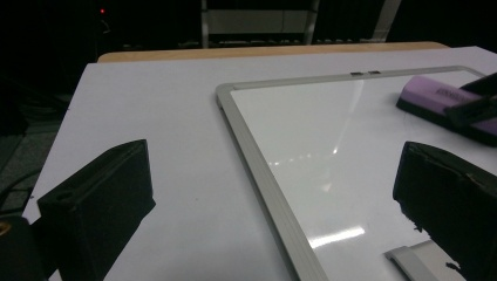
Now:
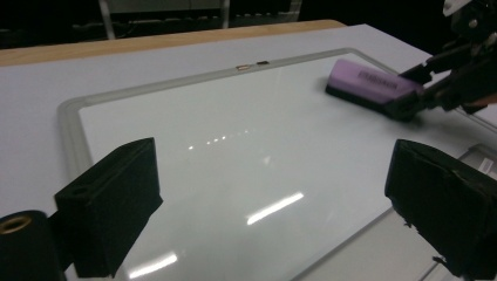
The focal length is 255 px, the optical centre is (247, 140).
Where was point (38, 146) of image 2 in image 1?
[203, 114]
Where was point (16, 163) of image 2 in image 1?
[192, 123]
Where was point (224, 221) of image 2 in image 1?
[359, 186]
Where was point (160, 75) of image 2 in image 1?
[283, 75]
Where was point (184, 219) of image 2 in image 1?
[326, 178]
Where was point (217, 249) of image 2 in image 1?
[357, 204]
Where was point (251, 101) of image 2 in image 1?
[367, 101]
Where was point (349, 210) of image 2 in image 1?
hidden
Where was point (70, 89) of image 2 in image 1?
[217, 79]
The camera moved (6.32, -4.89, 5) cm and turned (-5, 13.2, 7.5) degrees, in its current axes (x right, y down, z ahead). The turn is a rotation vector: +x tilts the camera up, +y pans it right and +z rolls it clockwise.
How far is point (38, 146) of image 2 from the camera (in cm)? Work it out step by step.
In image 1: (203, 114)
Lens distortion: small
Without the rotation = (203, 114) rotated by (5, -13.2, -7.5) degrees = (133, 99)
Parallax in x = 133 - 38 = 95 px
Pixels from centre = 133 - 247 = -114 px
Depth = (focal length × move right - pixels from centre × move ahead) / parallax = (255 × 6.32 - (-114) × 5) / 95 = (1611.6 - (-570)) / 95 = 2181.6 / 95 = 23.0 cm
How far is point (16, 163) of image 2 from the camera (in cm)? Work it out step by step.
In image 1: (192, 123)
Lens distortion: small
Without the rotation = (192, 123) rotated by (5, -13.2, -7.5) degrees = (122, 110)
Parallax in x = 122 - 16 = 106 px
Pixels from centre = 122 - 247 = -125 px
Depth = (focal length × move right - pixels from centre × move ahead) / parallax = (255 × 6.32 - (-125) × 5) / 106 = (1611.6 - (-625)) / 106 = 2236.6 / 106 = 21.1 cm
